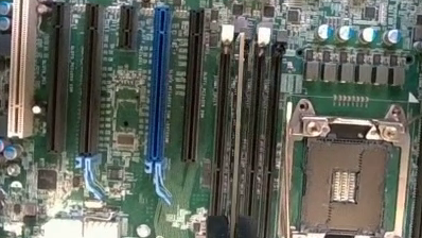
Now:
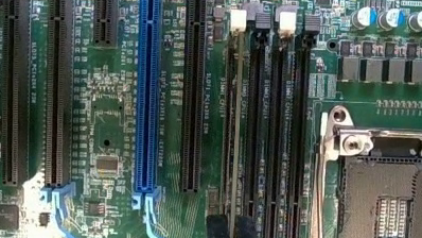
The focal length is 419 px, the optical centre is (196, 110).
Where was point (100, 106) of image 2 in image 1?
[121, 95]
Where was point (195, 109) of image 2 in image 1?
[194, 99]
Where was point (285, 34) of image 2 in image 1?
[263, 44]
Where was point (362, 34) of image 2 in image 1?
[322, 44]
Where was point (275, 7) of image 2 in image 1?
[256, 23]
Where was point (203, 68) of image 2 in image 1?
[201, 68]
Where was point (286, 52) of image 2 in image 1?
[264, 57]
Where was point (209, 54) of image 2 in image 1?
[206, 57]
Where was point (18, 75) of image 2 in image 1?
[61, 70]
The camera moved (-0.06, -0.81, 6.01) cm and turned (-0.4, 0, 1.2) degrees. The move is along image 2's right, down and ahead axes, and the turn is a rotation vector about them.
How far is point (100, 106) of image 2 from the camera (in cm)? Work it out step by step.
In image 1: (121, 95)
Lens distortion: small
With the camera's turn undone = (121, 95) rotated by (0.4, 0, -1.2) degrees = (121, 94)
Disparity in x = 121 - 100 = 21 px
Pixels from centre = 121 - 196 = -75 px
Depth = (focal length × move right - pixels from centre × move ahead) / disparity = (419 × (-0.06) - (-75) × 6.01) / 21 = (-25.14 - (-450.75)) / 21 = 425.61 / 21 = 20.3 cm
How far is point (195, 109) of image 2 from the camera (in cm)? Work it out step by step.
In image 1: (194, 99)
Lens distortion: small
With the camera's turn undone = (194, 99) rotated by (0.4, 0, -1.2) degrees = (194, 96)
Disparity in y = 96 - 109 = -13 px
Pixels from centre = 96 - 110 = -14 px
Depth = (focal length × move down - pixels from centre × move ahead) / disparity = (419 × (-0.81) - (-14) × 6.01) / (-13) = (-339.39 - (-84.14)) / (-13) = -255.25 / (-13) = 19.6 cm
